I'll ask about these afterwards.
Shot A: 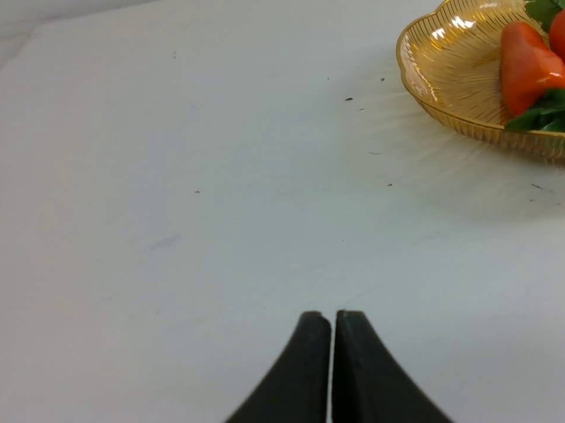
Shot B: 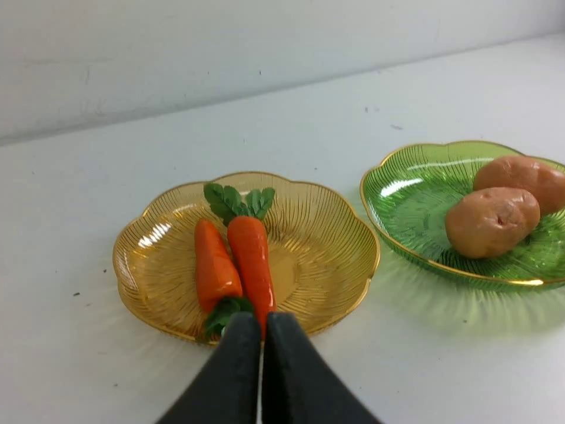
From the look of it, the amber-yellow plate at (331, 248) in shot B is 541 mm from the camera.
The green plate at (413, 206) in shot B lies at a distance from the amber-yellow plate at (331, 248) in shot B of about 131 mm.
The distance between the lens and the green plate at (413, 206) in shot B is 616 mm.
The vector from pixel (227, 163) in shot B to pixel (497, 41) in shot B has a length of 641 mm.
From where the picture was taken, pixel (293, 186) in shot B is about 580 mm away.
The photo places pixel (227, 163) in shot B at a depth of 698 mm.
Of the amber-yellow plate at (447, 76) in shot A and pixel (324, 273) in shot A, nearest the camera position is pixel (324, 273) in shot A.
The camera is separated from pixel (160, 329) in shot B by 422 mm.
